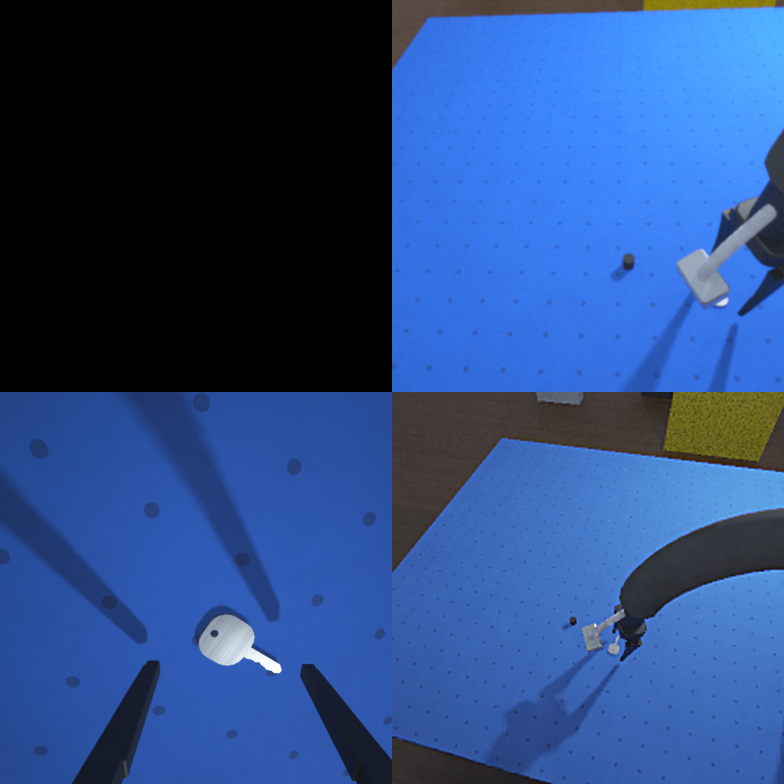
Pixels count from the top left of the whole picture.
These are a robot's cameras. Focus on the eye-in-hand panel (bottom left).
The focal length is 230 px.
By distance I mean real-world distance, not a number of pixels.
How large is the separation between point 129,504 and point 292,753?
6.67 inches

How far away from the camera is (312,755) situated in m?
0.141

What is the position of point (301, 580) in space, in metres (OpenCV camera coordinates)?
(0.053, -0.004, 0.111)

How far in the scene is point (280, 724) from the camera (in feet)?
0.438

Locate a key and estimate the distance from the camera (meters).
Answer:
(232, 642), 0.114 meters

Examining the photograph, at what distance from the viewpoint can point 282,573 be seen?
4.30 inches

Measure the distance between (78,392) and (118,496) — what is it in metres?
0.037

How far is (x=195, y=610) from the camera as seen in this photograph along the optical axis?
0.367 ft

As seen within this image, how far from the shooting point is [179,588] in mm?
109

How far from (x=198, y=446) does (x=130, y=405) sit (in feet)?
0.095

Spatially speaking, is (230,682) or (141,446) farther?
(230,682)

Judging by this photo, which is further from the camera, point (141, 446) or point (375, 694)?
point (375, 694)

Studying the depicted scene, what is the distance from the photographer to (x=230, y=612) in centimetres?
11.3

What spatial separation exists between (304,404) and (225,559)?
7.1cm

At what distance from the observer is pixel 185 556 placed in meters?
0.105

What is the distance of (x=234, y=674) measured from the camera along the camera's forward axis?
12.3cm

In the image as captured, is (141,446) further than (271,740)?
No

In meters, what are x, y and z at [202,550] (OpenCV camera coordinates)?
(0.003, -0.017, 0.105)
